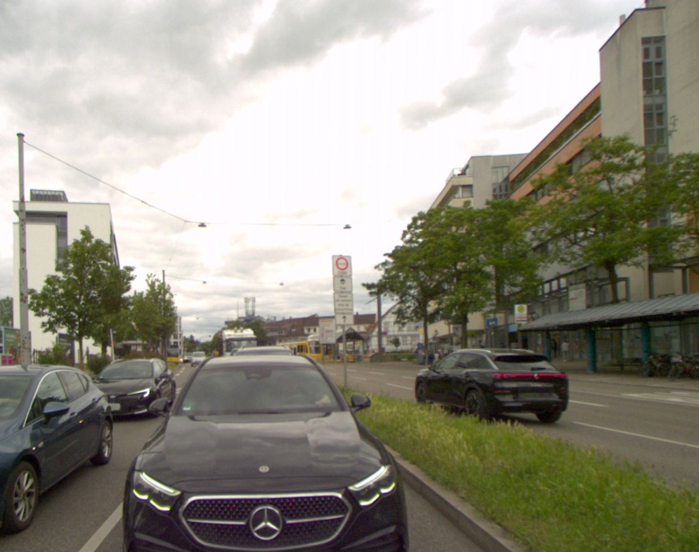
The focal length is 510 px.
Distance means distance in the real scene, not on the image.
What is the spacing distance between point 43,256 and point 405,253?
52847mm

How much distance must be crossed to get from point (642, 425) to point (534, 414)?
13.5 ft

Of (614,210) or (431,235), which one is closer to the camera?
(614,210)

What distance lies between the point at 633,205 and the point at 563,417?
77.5 ft

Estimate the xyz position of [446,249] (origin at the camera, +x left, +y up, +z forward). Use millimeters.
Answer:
(-6262, 1595, 38242)

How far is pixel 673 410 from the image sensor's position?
609 inches

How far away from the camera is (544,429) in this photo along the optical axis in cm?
1114

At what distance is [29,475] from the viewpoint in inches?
155

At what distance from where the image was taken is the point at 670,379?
23279 millimetres

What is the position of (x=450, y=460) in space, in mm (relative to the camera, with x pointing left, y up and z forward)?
(-1043, -2025, 5583)

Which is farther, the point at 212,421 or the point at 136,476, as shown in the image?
the point at 212,421

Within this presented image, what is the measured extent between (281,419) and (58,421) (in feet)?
7.43

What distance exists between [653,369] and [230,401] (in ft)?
81.0

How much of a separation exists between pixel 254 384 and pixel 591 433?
8470mm

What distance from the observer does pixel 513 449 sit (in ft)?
21.1

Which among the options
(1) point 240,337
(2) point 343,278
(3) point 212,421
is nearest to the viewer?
(3) point 212,421

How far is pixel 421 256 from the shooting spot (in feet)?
133

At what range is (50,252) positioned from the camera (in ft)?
224

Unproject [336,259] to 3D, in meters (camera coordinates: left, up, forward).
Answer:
(0.54, 0.42, 14.83)

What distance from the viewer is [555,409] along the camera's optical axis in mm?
9624

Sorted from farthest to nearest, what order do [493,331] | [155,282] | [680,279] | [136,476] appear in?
[493,331] → [155,282] → [680,279] → [136,476]

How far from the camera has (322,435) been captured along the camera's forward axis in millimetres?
4021

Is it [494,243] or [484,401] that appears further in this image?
[494,243]
